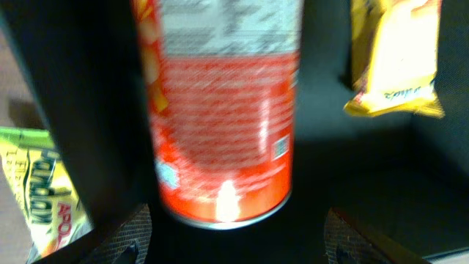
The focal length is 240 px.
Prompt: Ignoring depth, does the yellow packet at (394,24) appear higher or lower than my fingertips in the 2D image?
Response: Higher

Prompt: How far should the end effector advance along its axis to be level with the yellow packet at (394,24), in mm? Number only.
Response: 61

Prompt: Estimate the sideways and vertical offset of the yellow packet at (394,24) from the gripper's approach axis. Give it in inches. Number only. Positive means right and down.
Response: [+3.2, -2.7]

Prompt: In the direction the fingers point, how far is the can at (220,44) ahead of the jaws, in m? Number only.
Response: 0.008

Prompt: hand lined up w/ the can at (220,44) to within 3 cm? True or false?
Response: False

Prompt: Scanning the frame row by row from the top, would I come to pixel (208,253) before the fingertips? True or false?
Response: False

